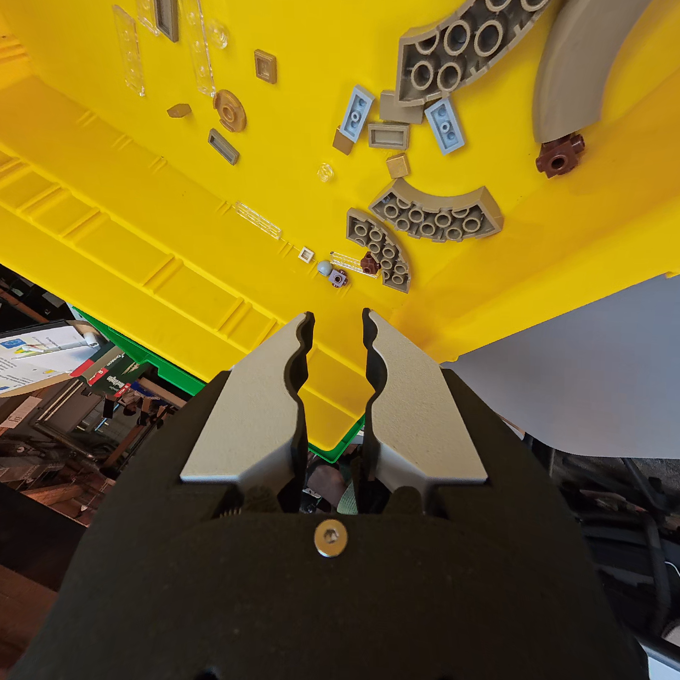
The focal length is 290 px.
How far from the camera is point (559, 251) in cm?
7.8

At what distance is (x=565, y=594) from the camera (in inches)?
1.83

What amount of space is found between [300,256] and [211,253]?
0.054 metres

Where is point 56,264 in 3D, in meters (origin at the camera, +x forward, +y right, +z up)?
(0.149, -0.148, 0.039)

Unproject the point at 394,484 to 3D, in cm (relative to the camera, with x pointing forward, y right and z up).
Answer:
(7.1, 1.3, -3.6)

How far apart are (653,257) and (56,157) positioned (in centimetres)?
26.3

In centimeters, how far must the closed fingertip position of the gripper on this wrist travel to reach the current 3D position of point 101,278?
12.9

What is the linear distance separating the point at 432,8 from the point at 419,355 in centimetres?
10.1

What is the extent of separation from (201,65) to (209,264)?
0.089m

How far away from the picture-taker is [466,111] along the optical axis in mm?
95

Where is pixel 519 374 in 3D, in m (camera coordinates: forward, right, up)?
(0.193, 0.121, -0.023)

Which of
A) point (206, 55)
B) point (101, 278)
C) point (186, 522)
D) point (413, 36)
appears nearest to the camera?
point (186, 522)

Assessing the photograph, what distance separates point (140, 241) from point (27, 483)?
297.87 inches

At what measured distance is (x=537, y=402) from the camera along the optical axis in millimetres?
209

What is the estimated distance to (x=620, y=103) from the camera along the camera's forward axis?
79mm

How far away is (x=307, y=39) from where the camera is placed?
9.8 centimetres

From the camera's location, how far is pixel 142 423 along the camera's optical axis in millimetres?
4876

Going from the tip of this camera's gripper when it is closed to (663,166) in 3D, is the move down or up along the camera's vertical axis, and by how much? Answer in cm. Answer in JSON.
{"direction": "up", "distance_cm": 2.3}

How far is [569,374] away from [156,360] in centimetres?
49.9

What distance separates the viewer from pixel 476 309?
101 millimetres

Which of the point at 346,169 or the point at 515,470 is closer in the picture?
the point at 515,470

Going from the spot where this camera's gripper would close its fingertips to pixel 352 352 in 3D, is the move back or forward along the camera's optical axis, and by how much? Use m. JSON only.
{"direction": "forward", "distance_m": 0.029}

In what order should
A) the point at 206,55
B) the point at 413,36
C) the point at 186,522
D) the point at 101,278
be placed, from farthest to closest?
1. the point at 101,278
2. the point at 206,55
3. the point at 413,36
4. the point at 186,522

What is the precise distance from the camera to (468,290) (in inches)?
4.46

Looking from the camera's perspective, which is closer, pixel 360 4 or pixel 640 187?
pixel 640 187

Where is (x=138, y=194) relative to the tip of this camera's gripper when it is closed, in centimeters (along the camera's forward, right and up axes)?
(1.6, -11.9, 7.2)

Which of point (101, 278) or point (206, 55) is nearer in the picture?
point (206, 55)
